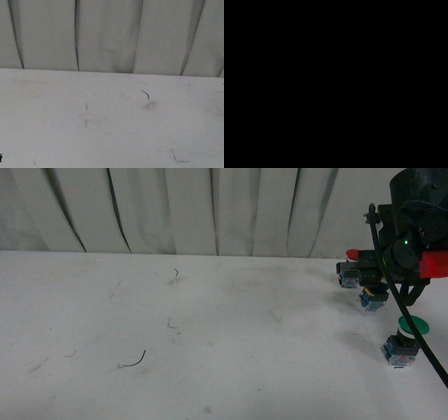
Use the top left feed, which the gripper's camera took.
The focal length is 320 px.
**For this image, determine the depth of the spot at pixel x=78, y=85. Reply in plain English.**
66 cm or so.

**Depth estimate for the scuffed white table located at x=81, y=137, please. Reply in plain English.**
Somewhere near 52 cm.

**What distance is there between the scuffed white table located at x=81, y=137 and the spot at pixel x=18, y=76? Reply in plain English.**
Best guess: 24 cm.

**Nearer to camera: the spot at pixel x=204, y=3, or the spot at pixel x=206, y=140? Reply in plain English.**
That's the spot at pixel x=206, y=140.

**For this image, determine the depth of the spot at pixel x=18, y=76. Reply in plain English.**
It's roughly 68 cm from the lens.

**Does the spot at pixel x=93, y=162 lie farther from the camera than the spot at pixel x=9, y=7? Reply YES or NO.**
NO

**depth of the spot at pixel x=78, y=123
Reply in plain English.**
The spot at pixel x=78, y=123 sits about 55 cm away.

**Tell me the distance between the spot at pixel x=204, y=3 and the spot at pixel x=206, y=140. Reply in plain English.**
The distance is about 26 cm.

